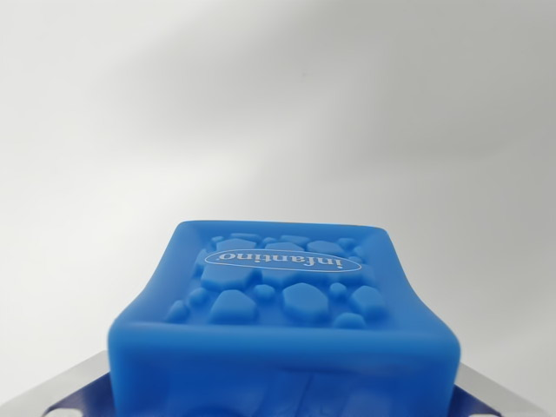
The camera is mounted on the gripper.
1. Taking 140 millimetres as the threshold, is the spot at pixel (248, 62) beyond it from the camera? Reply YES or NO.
YES.
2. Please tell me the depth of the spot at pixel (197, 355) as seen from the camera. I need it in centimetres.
7.1 centimetres.
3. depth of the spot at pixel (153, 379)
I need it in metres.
About 0.073 metres.
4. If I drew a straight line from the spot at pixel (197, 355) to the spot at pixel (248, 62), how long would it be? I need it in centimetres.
16.6 centimetres or so.
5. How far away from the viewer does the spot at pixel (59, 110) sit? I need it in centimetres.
Maybe 21.6 centimetres.
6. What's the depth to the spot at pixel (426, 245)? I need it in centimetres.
The spot at pixel (426, 245) sits about 23.5 centimetres away.
